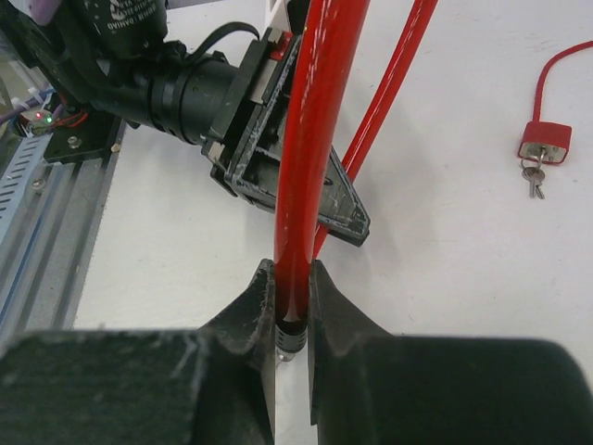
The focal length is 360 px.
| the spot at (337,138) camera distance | 0.34 m |
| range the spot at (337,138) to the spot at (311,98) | 0.27 m |
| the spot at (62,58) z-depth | 0.24 m |
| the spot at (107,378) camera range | 0.03 m |
